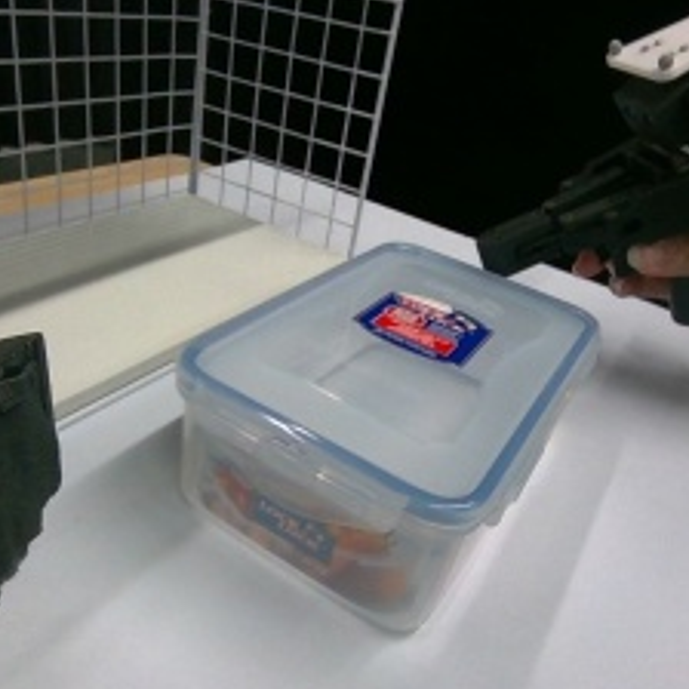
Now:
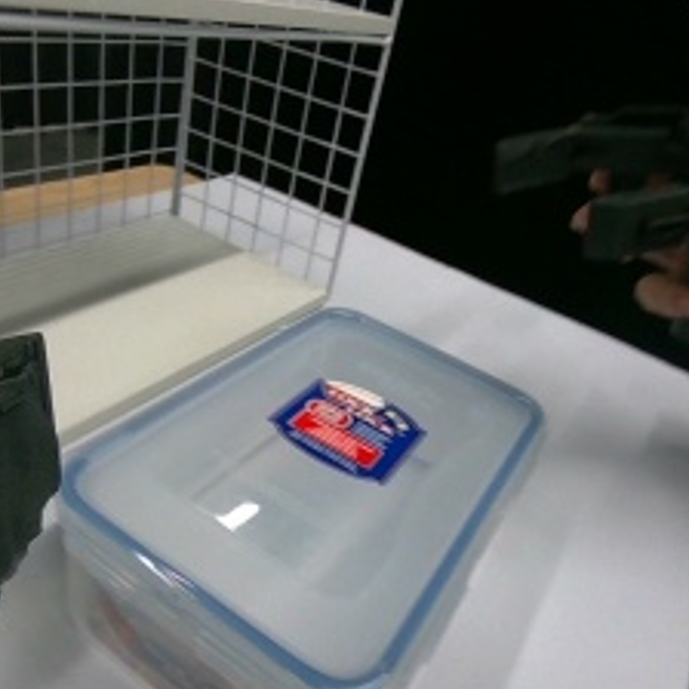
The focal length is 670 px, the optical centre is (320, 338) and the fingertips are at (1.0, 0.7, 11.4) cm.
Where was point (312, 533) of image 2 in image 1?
[404, 400]
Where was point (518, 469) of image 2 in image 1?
[584, 364]
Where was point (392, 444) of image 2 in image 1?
[464, 339]
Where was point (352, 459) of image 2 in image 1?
[431, 348]
